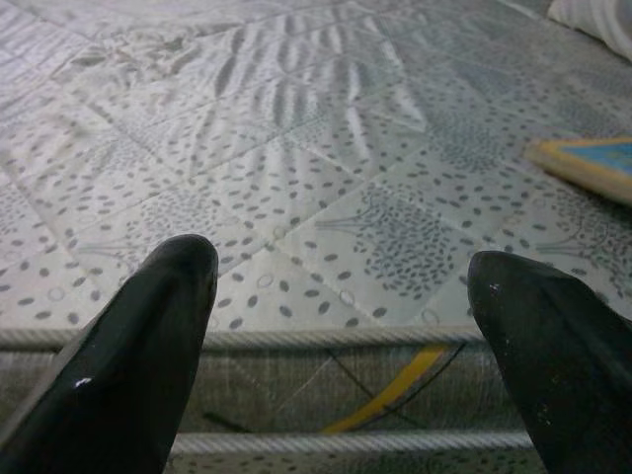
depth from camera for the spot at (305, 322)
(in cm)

~22.9 cm

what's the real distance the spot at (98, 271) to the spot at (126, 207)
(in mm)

~62 mm

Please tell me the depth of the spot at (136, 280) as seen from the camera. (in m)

~0.076 m

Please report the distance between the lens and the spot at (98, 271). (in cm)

~25.6 cm

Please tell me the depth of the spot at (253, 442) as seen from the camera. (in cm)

~24.0 cm

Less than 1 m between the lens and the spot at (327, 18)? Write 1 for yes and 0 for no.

1

